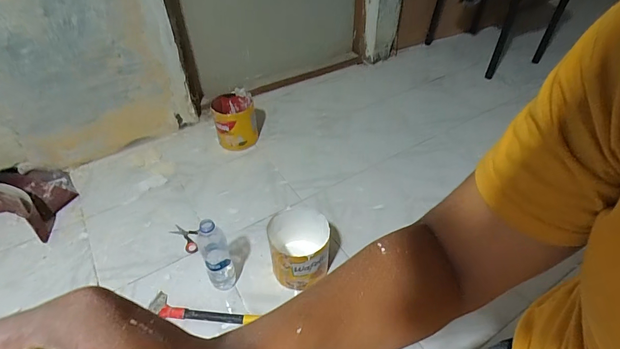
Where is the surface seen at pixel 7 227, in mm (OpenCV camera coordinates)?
(-949, 165, 1131)

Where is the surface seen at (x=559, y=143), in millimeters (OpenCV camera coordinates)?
(168, -21, 242)

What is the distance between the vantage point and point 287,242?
100.8 cm

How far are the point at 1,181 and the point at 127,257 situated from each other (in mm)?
496

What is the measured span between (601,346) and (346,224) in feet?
2.683

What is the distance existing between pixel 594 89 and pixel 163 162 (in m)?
1.307

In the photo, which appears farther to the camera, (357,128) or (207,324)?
(357,128)

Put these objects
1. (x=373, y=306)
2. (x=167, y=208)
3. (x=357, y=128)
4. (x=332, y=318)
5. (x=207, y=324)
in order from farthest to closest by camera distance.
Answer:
(x=357, y=128), (x=167, y=208), (x=207, y=324), (x=373, y=306), (x=332, y=318)

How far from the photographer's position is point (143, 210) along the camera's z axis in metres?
1.148

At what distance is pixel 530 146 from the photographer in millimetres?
263

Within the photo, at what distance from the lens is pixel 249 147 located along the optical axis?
4.494 feet

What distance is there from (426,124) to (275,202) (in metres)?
0.756

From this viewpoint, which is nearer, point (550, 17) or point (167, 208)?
point (167, 208)

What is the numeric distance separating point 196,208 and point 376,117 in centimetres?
81.9

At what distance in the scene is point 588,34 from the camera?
0.241 m

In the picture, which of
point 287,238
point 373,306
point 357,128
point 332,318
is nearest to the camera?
point 332,318

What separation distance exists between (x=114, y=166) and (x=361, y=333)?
51.11 inches

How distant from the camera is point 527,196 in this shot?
0.872 ft

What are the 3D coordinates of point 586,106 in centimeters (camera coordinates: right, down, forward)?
(17.4, -4.3, 22.7)

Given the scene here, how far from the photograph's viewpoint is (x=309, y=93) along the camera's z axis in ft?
5.543

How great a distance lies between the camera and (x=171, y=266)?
3.231ft

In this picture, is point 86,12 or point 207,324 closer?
point 207,324

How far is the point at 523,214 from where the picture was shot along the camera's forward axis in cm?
27.4
